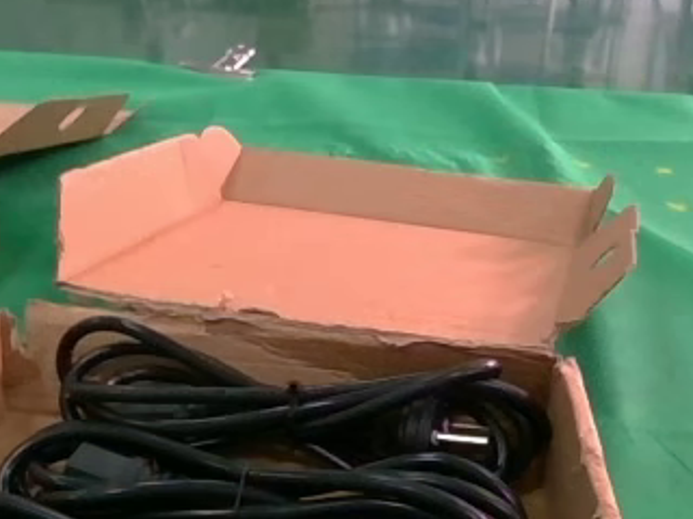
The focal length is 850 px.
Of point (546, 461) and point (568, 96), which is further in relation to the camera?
point (568, 96)

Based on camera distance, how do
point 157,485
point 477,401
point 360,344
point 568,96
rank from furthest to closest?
1. point 568,96
2. point 360,344
3. point 477,401
4. point 157,485

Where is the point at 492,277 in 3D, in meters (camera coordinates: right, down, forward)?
(0.079, 0.010, 0.457)

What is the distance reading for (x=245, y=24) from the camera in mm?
3188

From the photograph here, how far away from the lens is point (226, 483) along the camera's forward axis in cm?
30.4

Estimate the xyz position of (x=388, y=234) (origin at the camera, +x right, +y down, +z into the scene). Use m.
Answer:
(0.026, -0.015, 0.508)

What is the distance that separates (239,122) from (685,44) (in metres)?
2.609

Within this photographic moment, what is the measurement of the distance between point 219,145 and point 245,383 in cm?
25.5

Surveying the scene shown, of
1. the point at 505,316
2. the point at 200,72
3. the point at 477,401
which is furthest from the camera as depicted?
the point at 200,72

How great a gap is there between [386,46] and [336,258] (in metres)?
2.582

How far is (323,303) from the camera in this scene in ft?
1.419

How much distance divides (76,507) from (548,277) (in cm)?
26.6

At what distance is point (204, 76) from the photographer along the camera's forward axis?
75.8cm

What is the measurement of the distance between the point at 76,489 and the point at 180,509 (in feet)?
0.126

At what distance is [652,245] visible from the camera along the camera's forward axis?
495 millimetres

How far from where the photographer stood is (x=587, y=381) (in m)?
0.391

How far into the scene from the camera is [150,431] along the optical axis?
32.9cm

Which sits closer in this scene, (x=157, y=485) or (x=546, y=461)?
(x=157, y=485)

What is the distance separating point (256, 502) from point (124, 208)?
0.218m

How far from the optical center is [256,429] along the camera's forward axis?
32.8cm

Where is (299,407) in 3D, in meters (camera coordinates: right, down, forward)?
(-0.018, 0.057, 0.328)

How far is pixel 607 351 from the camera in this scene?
1.343 feet

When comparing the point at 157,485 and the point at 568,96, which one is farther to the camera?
the point at 568,96
